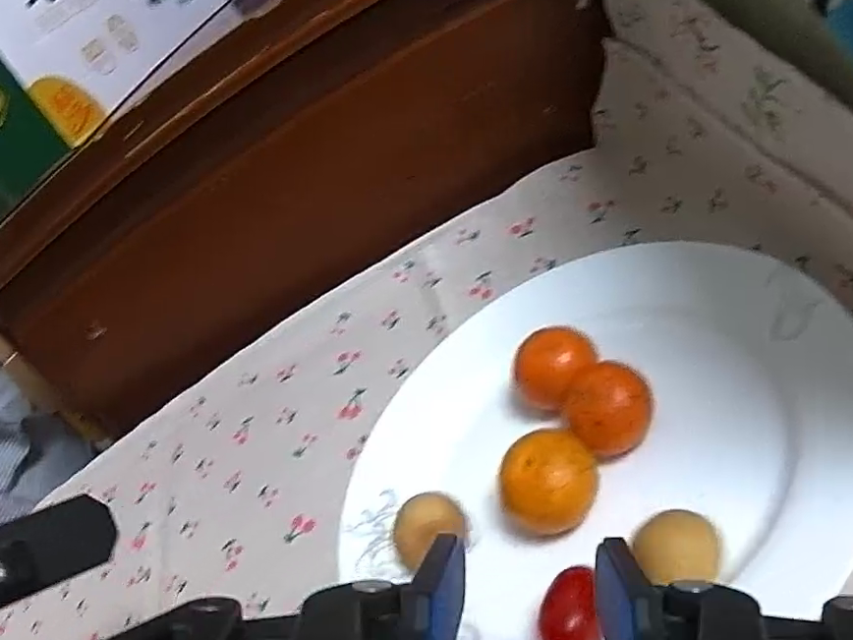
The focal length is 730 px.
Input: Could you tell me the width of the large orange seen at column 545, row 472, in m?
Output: Best guess: 0.032 metres.
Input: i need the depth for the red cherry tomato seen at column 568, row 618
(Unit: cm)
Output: Around 20.6 centimetres.
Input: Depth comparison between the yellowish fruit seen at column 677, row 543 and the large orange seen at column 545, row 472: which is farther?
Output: The large orange is more distant.
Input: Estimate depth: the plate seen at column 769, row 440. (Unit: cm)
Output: Somewhere near 23.1 centimetres.
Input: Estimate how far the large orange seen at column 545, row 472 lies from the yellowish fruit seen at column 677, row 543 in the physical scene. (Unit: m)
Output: 0.052 metres or so.
